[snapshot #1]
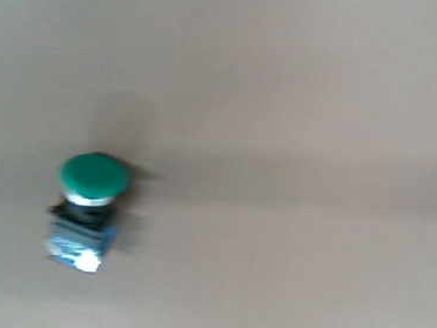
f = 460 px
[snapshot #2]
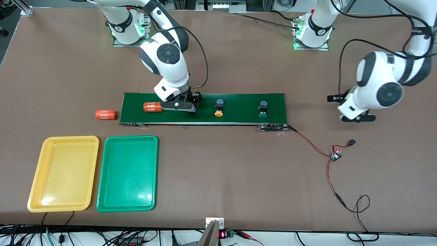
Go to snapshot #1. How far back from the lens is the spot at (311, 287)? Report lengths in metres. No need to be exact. 0.32 meters
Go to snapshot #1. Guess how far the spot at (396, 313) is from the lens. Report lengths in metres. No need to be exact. 0.32 meters
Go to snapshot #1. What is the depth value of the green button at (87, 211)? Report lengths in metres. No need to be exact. 0.29 meters
